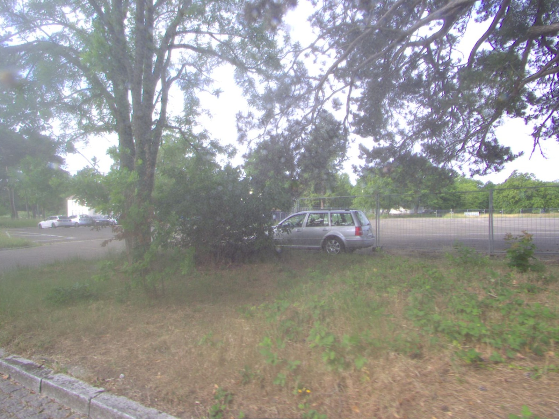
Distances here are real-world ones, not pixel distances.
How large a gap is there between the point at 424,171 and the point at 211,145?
7.68 m

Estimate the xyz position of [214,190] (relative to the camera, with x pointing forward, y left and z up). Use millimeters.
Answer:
(7482, 1423, 407)

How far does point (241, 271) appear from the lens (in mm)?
7836

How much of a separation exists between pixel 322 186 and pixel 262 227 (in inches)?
78.5

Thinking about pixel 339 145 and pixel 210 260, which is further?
pixel 339 145

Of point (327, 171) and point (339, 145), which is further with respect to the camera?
point (327, 171)

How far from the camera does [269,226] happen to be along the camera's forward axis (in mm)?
8449

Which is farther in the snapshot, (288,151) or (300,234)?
(300,234)

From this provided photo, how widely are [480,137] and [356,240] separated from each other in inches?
196

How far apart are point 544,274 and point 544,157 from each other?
4189mm

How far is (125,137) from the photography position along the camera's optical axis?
733 cm

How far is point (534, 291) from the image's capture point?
5070 millimetres

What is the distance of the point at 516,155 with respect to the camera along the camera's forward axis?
37.2 ft

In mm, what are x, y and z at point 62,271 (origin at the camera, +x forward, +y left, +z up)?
(7432, 4837, -1326)

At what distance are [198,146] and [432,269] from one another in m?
7.59

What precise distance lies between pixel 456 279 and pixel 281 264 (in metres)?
3.71

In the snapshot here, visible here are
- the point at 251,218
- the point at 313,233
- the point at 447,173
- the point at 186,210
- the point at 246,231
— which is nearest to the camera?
the point at 186,210

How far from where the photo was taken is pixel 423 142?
39.3 feet

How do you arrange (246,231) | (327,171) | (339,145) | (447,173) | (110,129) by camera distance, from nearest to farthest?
(110,129) → (246,231) → (339,145) → (327,171) → (447,173)

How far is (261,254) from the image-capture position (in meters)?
8.40

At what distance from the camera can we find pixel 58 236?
22.1 m

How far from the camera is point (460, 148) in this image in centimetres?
1072

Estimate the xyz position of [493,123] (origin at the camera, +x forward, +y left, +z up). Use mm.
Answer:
(8751, -5308, 2043)
